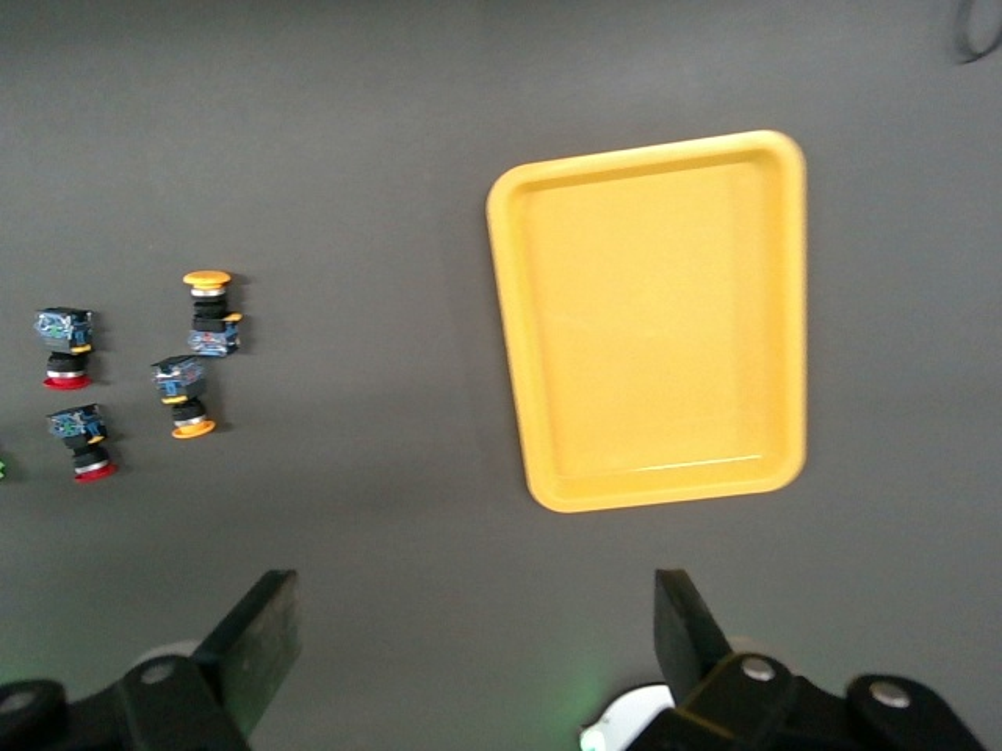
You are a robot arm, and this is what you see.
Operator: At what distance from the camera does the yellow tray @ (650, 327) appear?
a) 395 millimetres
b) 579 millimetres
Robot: b
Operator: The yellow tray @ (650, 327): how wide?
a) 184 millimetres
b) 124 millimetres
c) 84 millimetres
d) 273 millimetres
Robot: d
